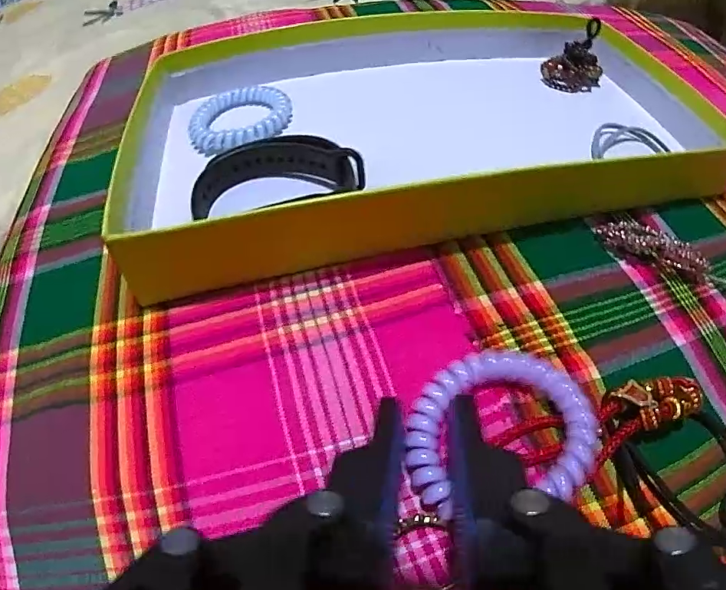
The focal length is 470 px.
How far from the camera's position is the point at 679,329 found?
0.14 metres

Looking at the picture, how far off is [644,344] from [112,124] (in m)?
0.28

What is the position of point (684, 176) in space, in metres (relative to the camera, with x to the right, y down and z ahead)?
(0.140, -0.052, 0.167)

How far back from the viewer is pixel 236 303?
0.16 meters

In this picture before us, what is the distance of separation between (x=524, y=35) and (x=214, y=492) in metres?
0.29

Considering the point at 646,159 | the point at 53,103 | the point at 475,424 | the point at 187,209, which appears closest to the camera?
the point at 475,424

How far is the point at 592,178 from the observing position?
15.5 centimetres

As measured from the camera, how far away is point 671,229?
0.17 m

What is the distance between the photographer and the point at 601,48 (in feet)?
0.83

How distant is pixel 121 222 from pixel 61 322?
0.05 m

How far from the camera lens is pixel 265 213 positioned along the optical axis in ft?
0.45

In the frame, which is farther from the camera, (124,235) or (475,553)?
(124,235)

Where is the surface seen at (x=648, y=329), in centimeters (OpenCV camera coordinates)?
(9.9, 1.3, 14.2)

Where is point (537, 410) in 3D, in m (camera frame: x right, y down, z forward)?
(0.050, 0.034, 0.127)

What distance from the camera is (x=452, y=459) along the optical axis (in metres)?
0.10

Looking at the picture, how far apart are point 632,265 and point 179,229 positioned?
0.528 ft

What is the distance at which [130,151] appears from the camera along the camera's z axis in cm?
17.2

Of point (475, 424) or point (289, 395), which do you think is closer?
point (475, 424)

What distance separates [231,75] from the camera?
0.24 metres

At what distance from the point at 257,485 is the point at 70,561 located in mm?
66

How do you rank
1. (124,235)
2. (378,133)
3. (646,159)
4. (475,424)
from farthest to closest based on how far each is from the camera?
(378,133), (646,159), (124,235), (475,424)

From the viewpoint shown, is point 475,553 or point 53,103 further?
point 53,103

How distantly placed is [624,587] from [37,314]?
0.20m
